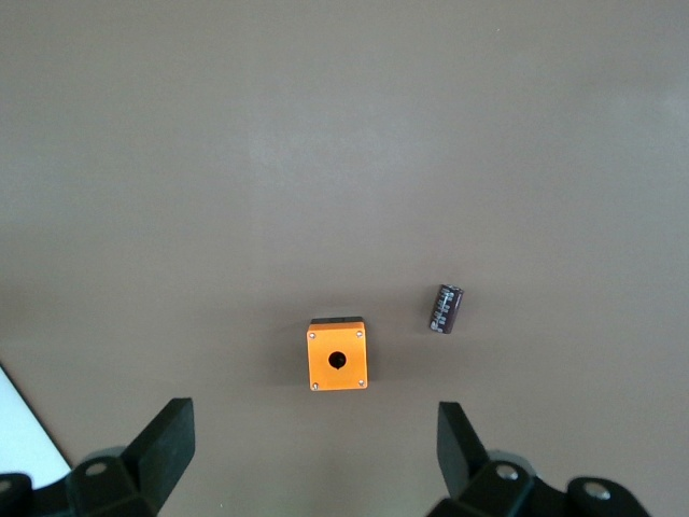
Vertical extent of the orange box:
6 cm
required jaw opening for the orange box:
7 cm
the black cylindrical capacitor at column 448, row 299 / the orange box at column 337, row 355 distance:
16 cm
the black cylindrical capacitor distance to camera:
55 cm
